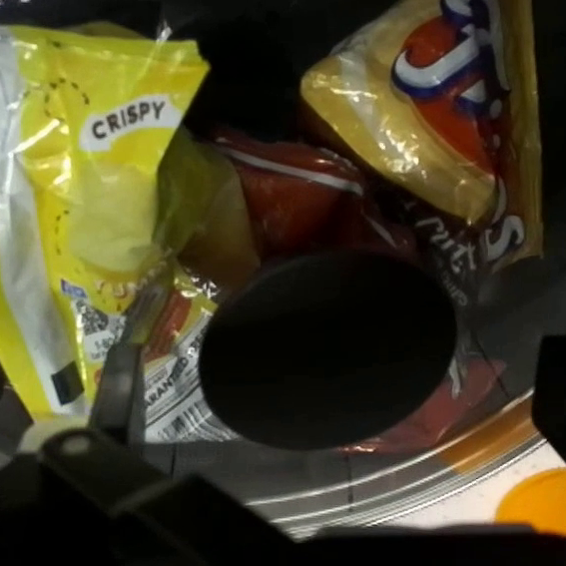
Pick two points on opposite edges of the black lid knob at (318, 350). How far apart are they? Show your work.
Actual span ~ 6.0 cm
Edges: (198, 364), (456, 335)
Span in the image = sqrt((456 - 198)**2 + (364 - 335)**2) = 260 px
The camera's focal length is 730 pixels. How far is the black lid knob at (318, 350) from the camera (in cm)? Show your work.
Depth = focal length * actual span / span in the image = 730 * 6.0 / 260 = 16.8 cm
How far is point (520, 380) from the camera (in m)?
0.26
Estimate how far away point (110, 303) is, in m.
0.19
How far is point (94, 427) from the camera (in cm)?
12.3
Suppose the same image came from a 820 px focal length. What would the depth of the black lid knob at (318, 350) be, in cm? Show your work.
Depth = focal length * actual span / span in the image = 820 * 6.0 / 260 = 18.9 cm
